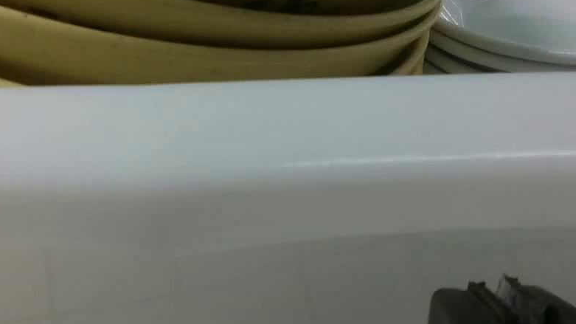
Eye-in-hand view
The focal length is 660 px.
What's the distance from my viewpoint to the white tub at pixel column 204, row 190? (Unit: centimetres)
The depth is 10.1 centimetres.
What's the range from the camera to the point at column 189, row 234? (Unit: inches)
Depth: 4.1 inches.
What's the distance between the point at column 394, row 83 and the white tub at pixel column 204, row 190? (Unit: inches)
It's about 1.7 inches.
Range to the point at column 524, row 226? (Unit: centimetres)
Looks like 12.2 centimetres.
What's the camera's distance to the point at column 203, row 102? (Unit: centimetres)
About 11.4 centimetres from the camera.
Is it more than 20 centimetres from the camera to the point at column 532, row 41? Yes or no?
Yes.
